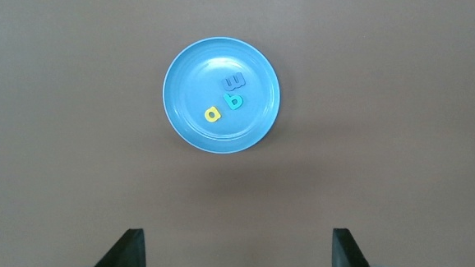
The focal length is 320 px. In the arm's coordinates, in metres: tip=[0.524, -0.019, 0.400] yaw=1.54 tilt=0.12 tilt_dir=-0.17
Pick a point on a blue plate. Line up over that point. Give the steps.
Blue plate: at (221, 97)
Spot straight below the gripper: (257, 103)
Gap right in the picture: about -0.062 m
Gap up in the picture: about 0.012 m
Picture right, in the arm's axes = (cos(yaw), sin(yaw)) = (cos(1.54), sin(1.54)) = (0.031, 1.000)
Picture up, in the arm's axes = (-sin(yaw), cos(yaw)) = (-1.000, 0.031)
Move = gap right * picture right + gap up * picture up = -0.062 * (0.031, 1.000) + 0.012 * (-1.000, 0.031) = (-0.014, -0.062) m
New position = tip + move = (0.524, -0.019) + (-0.014, -0.062) = (0.510, -0.081) m
Length of the move = sqrt((-0.014)^2 + (-0.062)^2) = 0.064 m
Lined up to begin with (within 0.02 m)? 0.064 >= 0.02, so no
